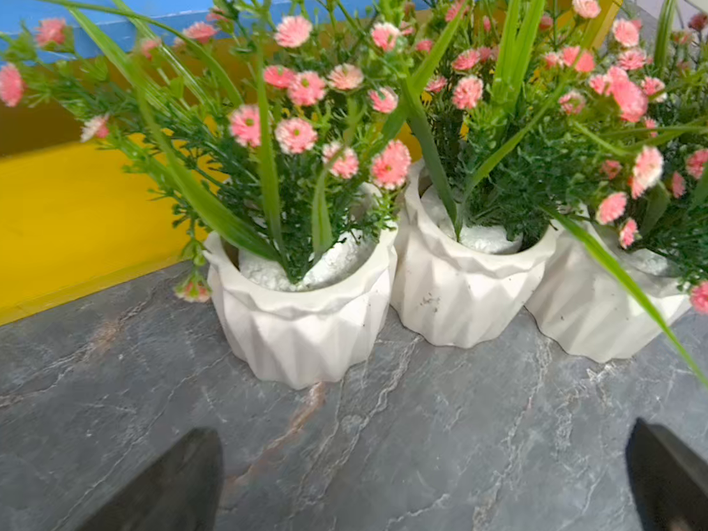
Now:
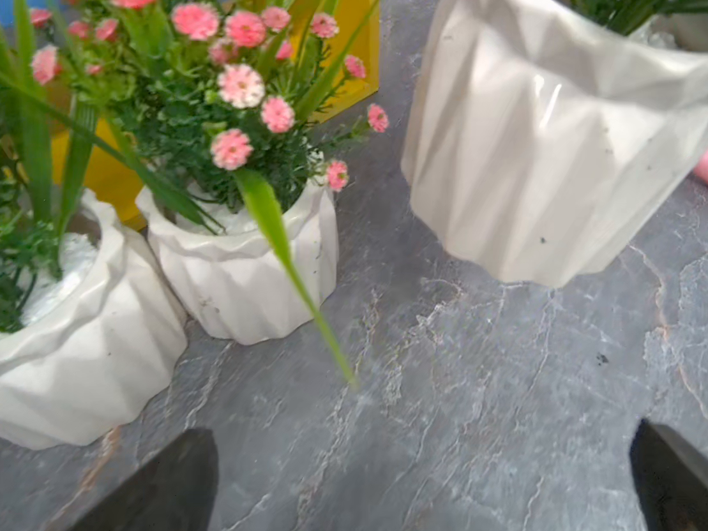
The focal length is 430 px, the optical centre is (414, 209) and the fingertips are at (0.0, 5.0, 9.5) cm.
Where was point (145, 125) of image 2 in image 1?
[500, 154]
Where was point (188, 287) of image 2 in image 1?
[422, 283]
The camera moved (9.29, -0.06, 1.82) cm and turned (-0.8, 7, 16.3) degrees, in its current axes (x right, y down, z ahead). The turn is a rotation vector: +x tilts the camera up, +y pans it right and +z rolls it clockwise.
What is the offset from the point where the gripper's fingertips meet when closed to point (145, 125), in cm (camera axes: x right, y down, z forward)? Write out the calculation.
In image 1: (500, 154)
Lens distortion: small
Without the rotation = (500, 154) rotated by (0.8, -7, -16.3) degrees = (428, 134)
Disparity in x = 428 - 145 = 283 px
Pixels from centre = 428 - 414 = 14 px
Depth = (focal length * move right - pixels from centre * move ahead) / disparity = (430 * 9.29 - 14 * 1.82) / 283 = (3994.7 - 25.48) / 283 = 3969.22 / 283 = 14.0 cm
Right of the camera = (x - centre x) * depth / focal length = (145 - 414) * 14.0 / 430 = -8.8 cm
Down from the camera = (y - centre y) * depth / focal length = (125 - 209) * 14.0 / 430 = -2.7 cm
Offset = (right, down, depth) - fingertips = (-8.8, -2.7, 14.0) - (0.0, 5.0, 9.5) = (-8.8, -7.7, 4.5) cm
If I closed now, would that point be between the fingertips? no
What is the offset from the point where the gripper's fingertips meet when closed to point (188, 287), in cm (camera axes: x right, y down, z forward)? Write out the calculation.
In image 1: (422, 283)
Lens distortion: small
Without the rotation = (422, 283) rotated by (0.8, -7, -16.3) degrees = (390, 279)
Disparity in x = 390 - 188 = 202 px
Pixels from centre = 390 - 414 = -24 px
Depth = (focal length * move right - pixels from centre * move ahead) / disparity = (430 * 9.29 - (-24) * 1.82) / 202 = (3994.7 - (-43.68)) / 202 = 4038.38 / 202 = 20.0 cm
Right of the camera ≈ -10.5 cm
Down from the camera ≈ 3.4 cm
Offset = (right, down, depth) - fingertips = (-10.5, 3.4, 20.0) - (0.0, 5.0, 9.5) = (-10.5, -1.6, 10.5) cm
If I closed now, would that point be between the fingertips? no
